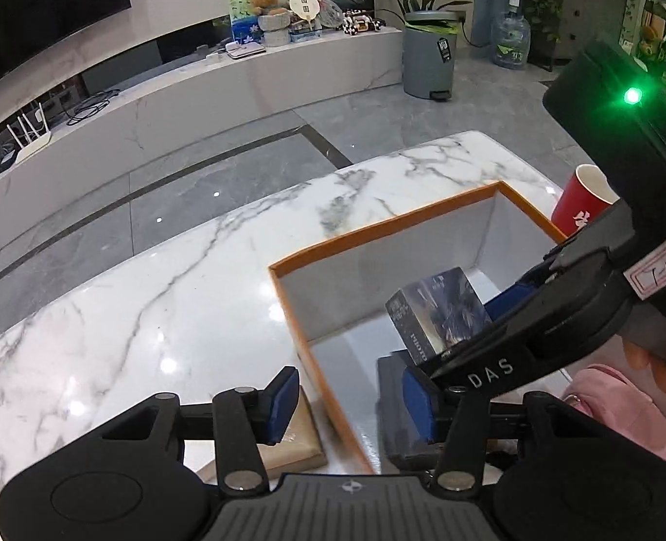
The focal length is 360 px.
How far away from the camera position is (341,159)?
122.4cm

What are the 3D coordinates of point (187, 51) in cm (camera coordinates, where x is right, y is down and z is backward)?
(-67.5, -100.9, -135.4)

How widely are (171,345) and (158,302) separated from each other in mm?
62

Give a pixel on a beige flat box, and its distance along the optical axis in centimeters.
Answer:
(297,434), 23.0 centimeters

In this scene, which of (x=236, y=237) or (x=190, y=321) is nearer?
(x=190, y=321)

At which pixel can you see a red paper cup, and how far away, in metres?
(579, 201), 0.326 metres

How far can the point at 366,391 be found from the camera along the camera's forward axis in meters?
0.289

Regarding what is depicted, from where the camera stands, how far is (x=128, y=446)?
6.3 centimetres

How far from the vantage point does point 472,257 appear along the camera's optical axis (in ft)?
1.143

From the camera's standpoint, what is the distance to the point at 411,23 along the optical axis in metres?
1.323

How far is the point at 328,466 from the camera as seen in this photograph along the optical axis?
25.1 cm

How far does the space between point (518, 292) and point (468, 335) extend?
1.58 inches

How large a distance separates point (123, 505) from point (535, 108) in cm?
203.2

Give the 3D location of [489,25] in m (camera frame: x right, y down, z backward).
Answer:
(0.996, -1.628, -1.821)

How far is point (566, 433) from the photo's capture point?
0.228ft

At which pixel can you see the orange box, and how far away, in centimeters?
(390, 224), 26.2 centimeters

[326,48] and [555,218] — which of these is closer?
[555,218]

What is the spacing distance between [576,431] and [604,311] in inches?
1.49

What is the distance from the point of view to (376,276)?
0.967ft

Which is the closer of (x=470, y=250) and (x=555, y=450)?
(x=555, y=450)

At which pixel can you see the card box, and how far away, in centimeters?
[438,313], 21.0 centimeters
